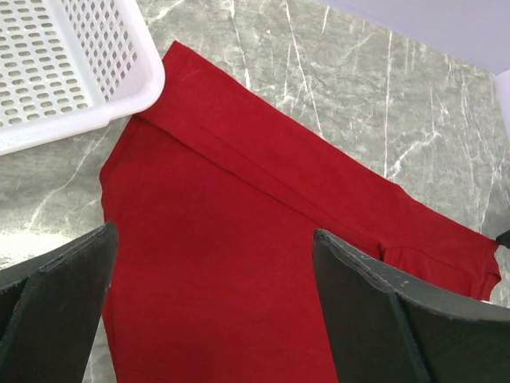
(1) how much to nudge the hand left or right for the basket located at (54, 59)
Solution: left by 6.9 inches
